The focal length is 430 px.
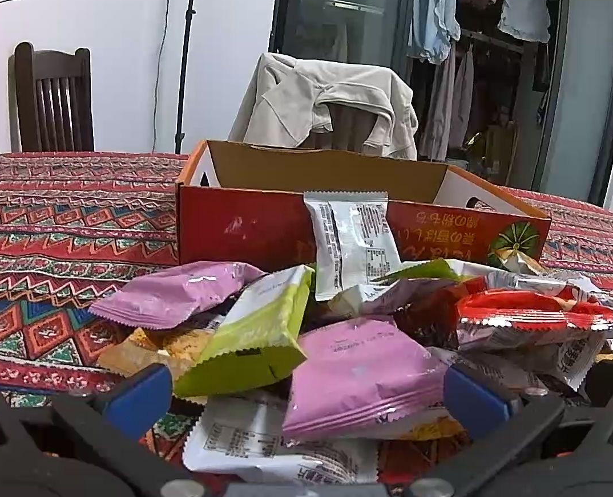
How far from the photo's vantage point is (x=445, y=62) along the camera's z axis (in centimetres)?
296.3

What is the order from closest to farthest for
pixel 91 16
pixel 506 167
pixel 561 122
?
pixel 91 16 → pixel 561 122 → pixel 506 167

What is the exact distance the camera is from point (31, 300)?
249 millimetres

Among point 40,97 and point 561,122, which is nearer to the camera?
point 40,97

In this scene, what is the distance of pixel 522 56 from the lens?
11.242ft

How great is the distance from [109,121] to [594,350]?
1503 millimetres

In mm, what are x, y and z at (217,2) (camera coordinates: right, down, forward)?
(-398, -1109, 1661)

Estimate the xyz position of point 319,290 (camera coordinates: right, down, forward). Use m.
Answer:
(0.008, 0.027, 0.275)

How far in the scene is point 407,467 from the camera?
169mm

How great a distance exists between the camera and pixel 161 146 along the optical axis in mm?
1810

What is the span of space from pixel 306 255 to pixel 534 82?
4.09 meters

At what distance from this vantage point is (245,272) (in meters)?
0.27

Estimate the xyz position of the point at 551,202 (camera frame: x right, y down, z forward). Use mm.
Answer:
(520, -102, 800)

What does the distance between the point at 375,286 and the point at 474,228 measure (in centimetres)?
15.0

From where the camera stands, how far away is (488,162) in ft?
12.64

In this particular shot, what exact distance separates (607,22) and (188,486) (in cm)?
317.6

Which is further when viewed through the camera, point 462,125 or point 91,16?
point 462,125

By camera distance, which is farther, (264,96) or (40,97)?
(264,96)

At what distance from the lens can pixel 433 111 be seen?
320.0 centimetres

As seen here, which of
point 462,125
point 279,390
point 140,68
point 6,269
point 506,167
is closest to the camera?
point 279,390

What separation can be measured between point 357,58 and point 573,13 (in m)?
1.47

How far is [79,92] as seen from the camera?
1.04 meters

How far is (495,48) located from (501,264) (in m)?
3.71
